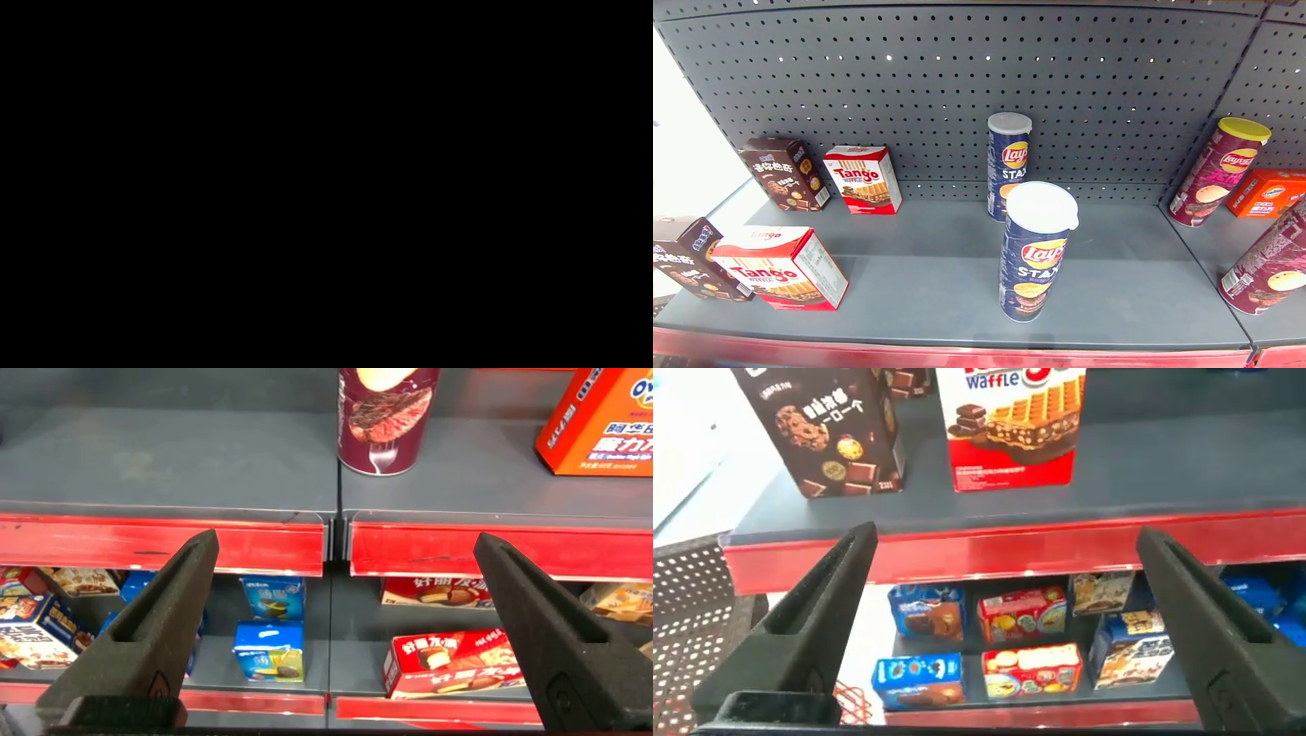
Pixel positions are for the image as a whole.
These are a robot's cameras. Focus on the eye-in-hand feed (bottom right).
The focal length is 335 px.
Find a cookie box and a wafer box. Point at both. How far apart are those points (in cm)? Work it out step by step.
Cookie box: pixel (827, 430), depth ≈ 24.0 cm
Wafer box: pixel (1013, 424), depth ≈ 22.8 cm
Difference across the image ≈ 13.3 cm
Depth difference = 24.0 - 22.8 = 1.2 cm
Straight-line distance = √(difference across the image² + depth difference²) = √(13.3² + 1.2²) = 13.4 cm
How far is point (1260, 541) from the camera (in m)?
0.255
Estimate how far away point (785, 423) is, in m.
0.237
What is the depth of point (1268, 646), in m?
0.075
